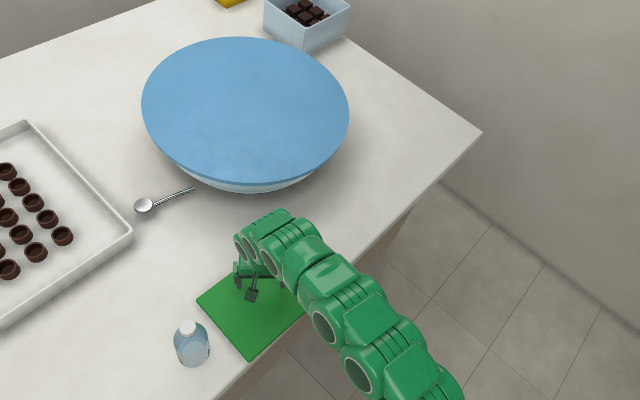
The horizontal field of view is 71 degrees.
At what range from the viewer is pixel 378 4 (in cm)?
216.1

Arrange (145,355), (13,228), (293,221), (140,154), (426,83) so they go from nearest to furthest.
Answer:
(293,221) → (145,355) → (13,228) → (140,154) → (426,83)

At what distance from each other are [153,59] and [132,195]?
1.864ft

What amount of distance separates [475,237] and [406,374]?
1.919 metres

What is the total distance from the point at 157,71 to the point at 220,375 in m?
0.859

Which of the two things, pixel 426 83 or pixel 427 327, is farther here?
pixel 426 83

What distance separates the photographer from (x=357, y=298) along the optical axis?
2.138ft

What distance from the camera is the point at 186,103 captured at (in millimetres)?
1242

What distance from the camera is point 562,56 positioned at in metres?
1.726

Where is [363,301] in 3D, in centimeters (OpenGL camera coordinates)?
(6.3, -14.8, -64.7)

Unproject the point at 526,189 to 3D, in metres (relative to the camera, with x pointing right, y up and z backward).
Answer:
(1.010, 0.051, -2.178)

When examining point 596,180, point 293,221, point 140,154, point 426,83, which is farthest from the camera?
point 426,83

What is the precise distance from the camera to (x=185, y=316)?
1.056 meters

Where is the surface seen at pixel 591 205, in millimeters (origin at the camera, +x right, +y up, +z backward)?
(1214, -25, -1992)

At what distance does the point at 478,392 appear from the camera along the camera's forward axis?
6.291 ft

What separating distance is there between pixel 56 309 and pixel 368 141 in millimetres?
994

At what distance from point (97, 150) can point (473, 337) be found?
1.739 metres

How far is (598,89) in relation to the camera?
5.592ft

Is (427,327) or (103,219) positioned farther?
(427,327)

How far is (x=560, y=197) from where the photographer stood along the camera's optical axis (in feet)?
6.810

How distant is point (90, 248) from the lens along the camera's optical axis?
1107 mm

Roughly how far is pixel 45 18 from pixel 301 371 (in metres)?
1.748

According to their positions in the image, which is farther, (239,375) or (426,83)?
(426,83)
